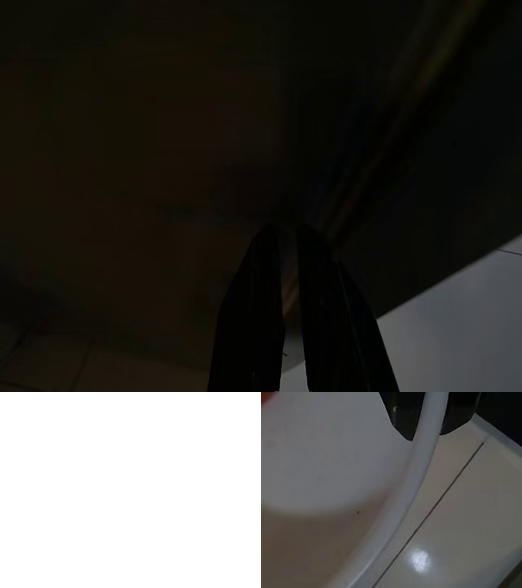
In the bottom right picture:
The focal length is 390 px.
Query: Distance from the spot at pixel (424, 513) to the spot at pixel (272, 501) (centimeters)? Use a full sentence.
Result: The direct distance between the spot at pixel (272, 501) and the spot at pixel (424, 513) works out to 56.2 cm.
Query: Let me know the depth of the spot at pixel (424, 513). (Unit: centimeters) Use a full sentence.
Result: Relative to the camera, the spot at pixel (424, 513) sits at a depth of 68.9 cm.
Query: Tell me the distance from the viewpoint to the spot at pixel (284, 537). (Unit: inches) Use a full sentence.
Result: The spot at pixel (284, 537) appears at a camera distance of 5.0 in.
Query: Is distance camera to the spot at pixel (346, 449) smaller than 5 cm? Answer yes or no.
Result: no
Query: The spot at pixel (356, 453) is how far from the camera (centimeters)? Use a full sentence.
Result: The camera sees the spot at pixel (356, 453) at a depth of 12.0 cm.
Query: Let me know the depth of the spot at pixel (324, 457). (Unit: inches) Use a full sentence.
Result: The range from the camera to the spot at pixel (324, 457) is 5.1 in.
